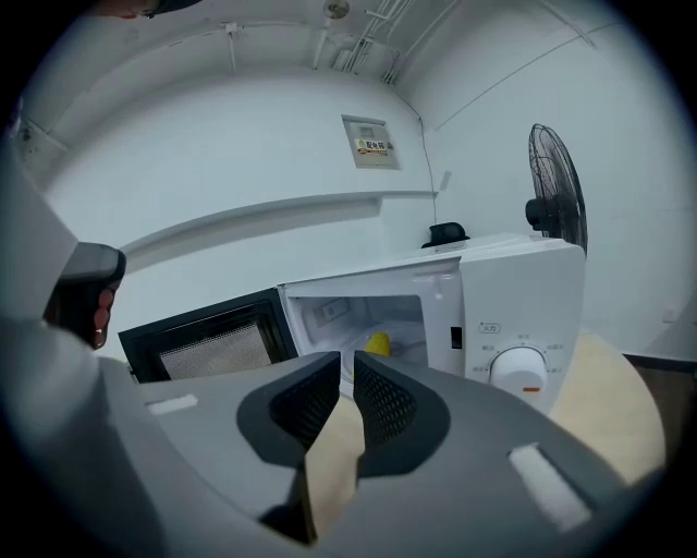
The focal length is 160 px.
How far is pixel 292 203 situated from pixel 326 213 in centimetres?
26.5

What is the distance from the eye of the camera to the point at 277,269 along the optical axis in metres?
1.058

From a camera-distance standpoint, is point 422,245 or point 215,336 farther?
point 422,245

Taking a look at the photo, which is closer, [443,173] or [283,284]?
[283,284]

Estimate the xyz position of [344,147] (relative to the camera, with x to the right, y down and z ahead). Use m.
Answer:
(-0.037, -0.966, 1.067)

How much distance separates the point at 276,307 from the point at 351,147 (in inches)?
51.96

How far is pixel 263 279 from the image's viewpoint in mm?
1023

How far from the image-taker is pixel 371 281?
0.181 metres

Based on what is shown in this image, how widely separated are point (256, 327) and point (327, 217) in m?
1.024

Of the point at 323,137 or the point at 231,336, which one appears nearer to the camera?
the point at 231,336

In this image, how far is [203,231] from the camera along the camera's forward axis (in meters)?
0.861

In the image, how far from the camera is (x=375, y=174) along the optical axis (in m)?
1.156

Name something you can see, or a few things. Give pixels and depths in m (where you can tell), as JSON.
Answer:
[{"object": "small notice", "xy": [371, 145], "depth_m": 1.185}, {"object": "standing fan", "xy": [554, 185]}]

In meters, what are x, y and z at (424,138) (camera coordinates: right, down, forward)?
(0.768, -1.403, 1.324)

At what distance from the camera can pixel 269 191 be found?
0.893 m

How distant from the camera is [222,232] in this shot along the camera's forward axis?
91.6cm

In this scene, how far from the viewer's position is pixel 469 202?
1182 mm

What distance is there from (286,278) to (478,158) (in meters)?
1.791
